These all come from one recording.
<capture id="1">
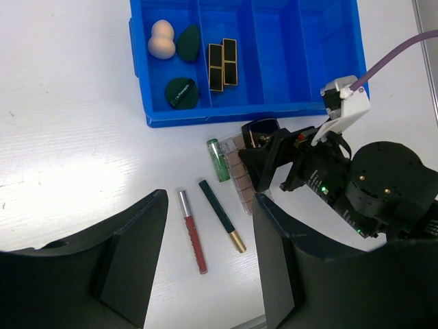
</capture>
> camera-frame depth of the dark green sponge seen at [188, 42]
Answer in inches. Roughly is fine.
about 16 inches
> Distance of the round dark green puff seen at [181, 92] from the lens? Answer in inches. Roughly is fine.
about 16 inches
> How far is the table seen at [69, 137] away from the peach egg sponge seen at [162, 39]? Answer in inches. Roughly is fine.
about 7 inches
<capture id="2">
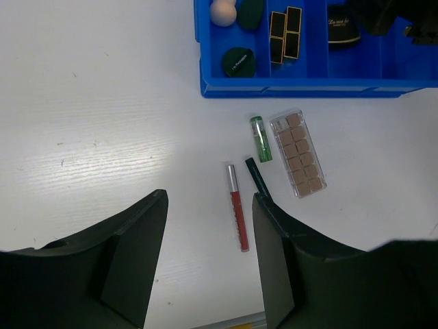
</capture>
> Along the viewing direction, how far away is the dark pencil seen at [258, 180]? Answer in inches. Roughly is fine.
about 16 inches
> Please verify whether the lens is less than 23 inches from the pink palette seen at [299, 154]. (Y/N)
Y
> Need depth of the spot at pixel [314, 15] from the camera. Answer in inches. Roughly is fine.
about 15 inches
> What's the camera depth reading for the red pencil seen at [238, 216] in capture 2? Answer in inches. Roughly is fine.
about 16 inches
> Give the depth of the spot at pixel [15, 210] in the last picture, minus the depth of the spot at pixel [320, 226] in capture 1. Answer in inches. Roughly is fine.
-5 inches
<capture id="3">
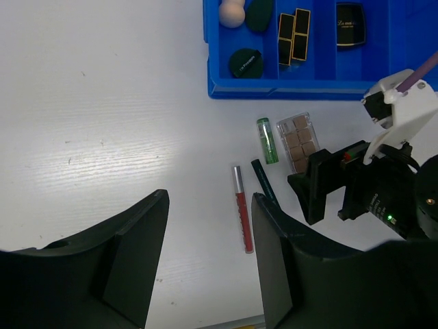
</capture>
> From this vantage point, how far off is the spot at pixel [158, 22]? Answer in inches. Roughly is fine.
about 15 inches
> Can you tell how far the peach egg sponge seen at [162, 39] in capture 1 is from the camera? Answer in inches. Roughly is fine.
about 15 inches
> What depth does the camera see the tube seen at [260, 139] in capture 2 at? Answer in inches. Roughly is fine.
about 16 inches
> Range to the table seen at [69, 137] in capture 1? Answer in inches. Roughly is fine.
about 15 inches
